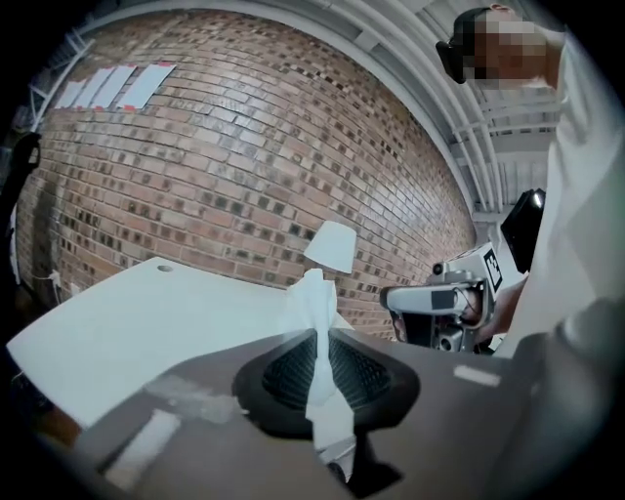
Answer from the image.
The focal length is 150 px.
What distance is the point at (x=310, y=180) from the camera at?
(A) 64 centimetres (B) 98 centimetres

A

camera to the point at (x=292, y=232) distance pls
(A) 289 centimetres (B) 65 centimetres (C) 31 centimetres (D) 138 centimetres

B

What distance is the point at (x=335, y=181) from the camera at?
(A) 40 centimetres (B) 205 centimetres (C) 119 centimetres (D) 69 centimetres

D

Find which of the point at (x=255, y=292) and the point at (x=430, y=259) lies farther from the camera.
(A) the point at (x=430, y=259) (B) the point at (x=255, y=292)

A

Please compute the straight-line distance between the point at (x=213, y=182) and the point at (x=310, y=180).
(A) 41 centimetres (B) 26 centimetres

A

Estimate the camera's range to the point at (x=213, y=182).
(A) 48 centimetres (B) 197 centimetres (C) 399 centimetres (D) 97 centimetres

A

